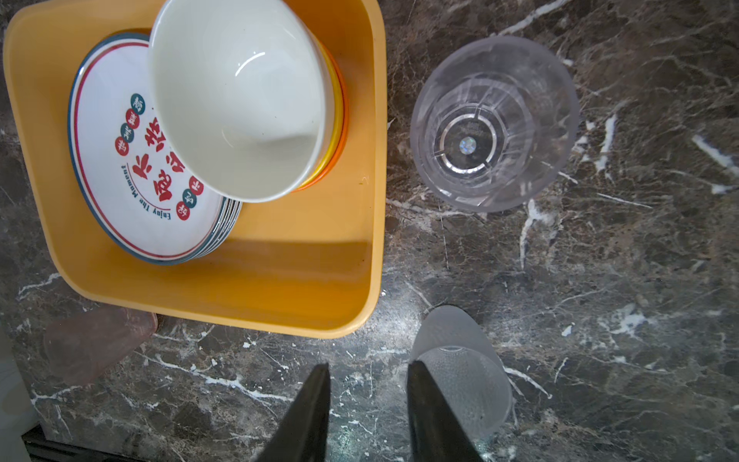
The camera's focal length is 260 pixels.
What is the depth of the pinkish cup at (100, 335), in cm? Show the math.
True size ≈ 6.5 cm
Endpoints: (91, 310), (112, 365)
Apparent size = √((112 - 91)² + (365 - 310)²) = 59 px
Distance = focal length · true size / apparent size = 260 · 6.5 / 59 = 28.6 cm
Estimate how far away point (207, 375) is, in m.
0.35
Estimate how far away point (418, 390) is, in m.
0.08
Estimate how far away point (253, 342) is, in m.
0.32
